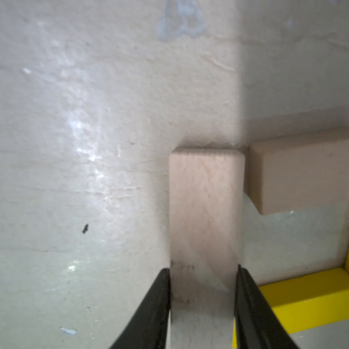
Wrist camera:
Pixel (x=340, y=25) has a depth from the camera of 69 mm.
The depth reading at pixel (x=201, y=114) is 82 mm.
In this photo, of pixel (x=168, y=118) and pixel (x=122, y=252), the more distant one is pixel (x=122, y=252).
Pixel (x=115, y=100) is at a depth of 81 mm.
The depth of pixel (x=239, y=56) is 74 mm.
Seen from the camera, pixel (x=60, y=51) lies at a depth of 75 mm.
